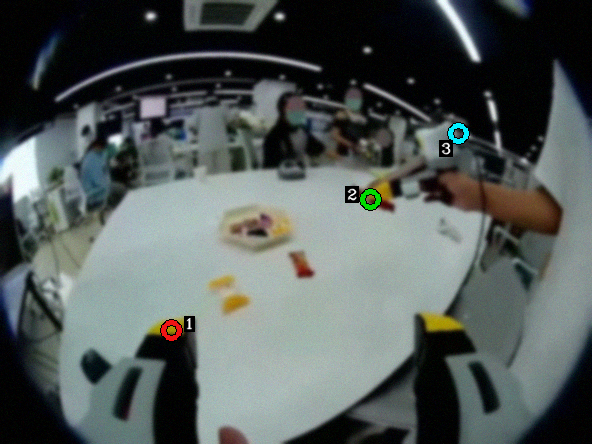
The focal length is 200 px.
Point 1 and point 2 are 340 mm apart.
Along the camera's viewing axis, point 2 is 337 mm out.
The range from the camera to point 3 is 217 mm.
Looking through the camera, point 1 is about 75 mm away.
